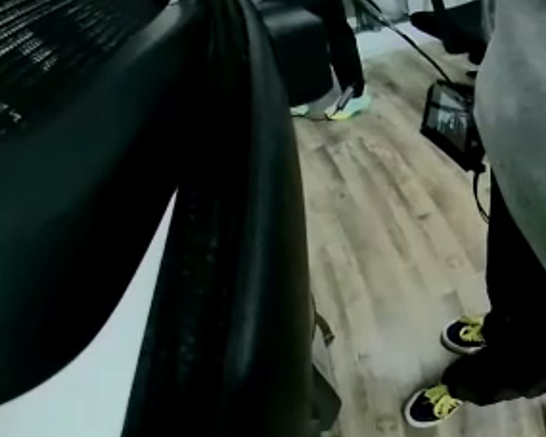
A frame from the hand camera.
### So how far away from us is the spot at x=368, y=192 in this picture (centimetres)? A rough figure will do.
141 centimeters.

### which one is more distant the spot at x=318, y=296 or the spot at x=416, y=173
The spot at x=416, y=173.

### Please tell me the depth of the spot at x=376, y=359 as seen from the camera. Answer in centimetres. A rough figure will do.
94 centimeters.

